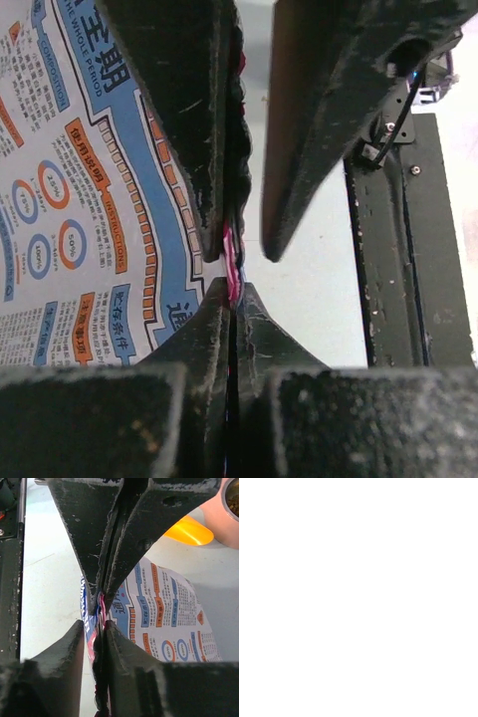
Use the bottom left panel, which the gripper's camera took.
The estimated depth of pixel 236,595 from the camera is 43.1 cm.
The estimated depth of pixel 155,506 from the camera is 7.5 cm.
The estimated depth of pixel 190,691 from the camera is 3.3 cm.
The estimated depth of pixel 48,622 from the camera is 42.5 cm.
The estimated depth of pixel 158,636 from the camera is 21.7 cm.
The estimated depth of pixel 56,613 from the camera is 43.0 cm.
